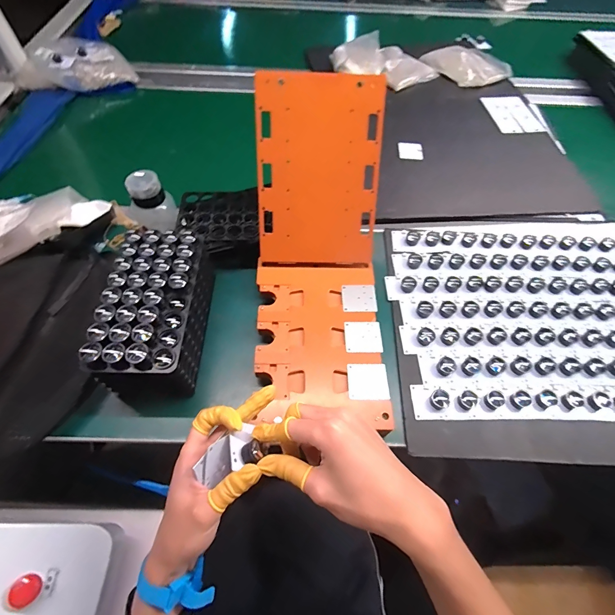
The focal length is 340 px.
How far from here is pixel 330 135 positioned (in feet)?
1.430

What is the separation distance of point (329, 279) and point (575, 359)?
1.123ft

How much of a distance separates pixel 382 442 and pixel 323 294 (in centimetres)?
24.1

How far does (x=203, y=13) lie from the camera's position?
109.7cm

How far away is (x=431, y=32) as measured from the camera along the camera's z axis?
1.159 meters

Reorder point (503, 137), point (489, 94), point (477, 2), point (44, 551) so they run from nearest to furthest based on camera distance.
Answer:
1. point (44, 551)
2. point (503, 137)
3. point (489, 94)
4. point (477, 2)

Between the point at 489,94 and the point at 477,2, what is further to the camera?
the point at 477,2

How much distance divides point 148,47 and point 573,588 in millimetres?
1810

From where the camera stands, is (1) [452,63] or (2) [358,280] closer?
(2) [358,280]

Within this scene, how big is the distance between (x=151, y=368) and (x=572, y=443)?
1.619ft

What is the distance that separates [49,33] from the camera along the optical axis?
0.966 meters

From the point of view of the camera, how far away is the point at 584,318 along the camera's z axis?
49.7 centimetres

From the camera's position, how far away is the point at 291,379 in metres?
0.415

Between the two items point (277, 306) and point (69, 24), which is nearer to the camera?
point (277, 306)

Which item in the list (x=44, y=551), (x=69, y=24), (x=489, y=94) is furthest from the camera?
(x=69, y=24)

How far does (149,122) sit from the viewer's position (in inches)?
32.25

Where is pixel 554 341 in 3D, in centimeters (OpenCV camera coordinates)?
(34.8, 4.8, 47.7)

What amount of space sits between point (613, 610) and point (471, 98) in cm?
118.2

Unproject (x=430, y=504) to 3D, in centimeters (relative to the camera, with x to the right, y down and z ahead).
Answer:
(9.2, 14.7, 25.3)

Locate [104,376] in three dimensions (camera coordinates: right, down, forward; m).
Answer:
(-0.245, 0.083, 0.409)

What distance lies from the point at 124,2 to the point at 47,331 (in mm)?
1146

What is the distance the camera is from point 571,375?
448 millimetres

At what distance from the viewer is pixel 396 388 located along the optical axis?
0.444m
